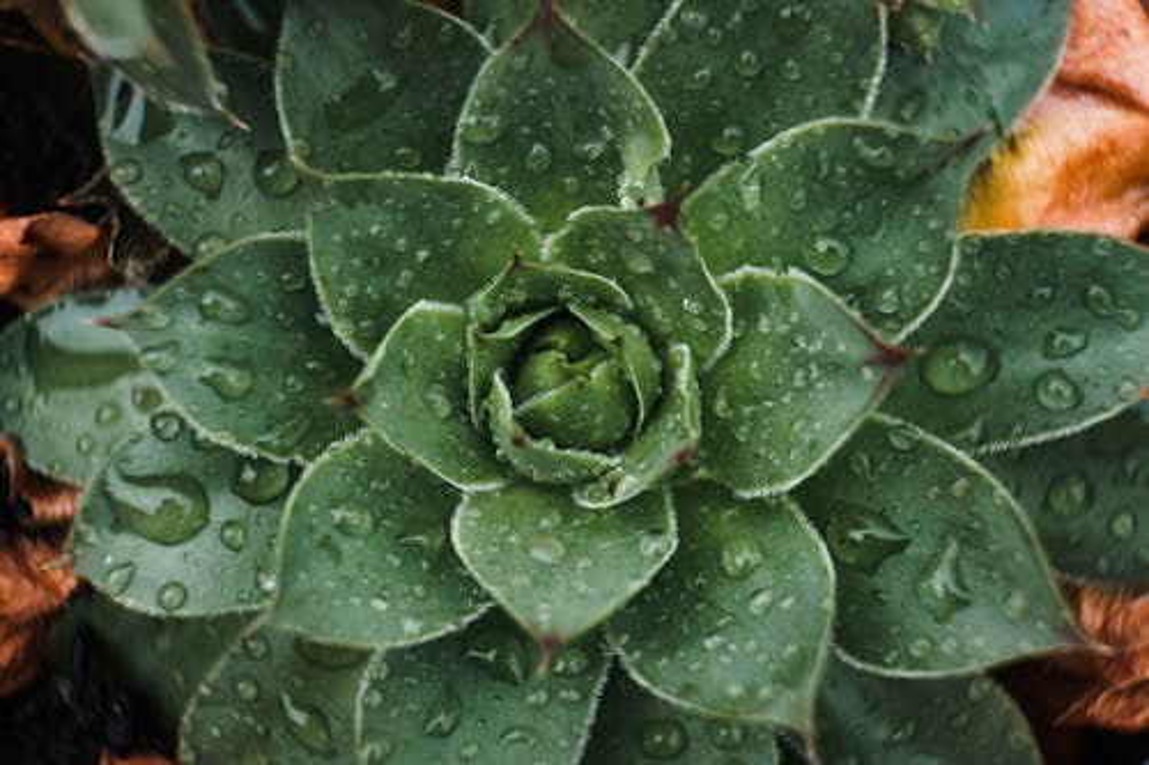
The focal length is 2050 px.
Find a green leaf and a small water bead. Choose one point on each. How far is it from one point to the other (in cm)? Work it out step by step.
Green leaf: pixel (842, 214), depth ≈ 14.2 cm
Small water bead: pixel (959, 366), depth ≈ 14.9 cm
Offset across the image ≈ 1.4 cm
Depth offset = 14.9 − 14.2 = 0.7 cm
Straight-line distance = √(offset across the image² + depth offset²) = √(1.4² + 0.7²) = 1.6 cm
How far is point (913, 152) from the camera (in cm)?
13.8
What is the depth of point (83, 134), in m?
0.177
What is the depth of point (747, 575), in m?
0.141
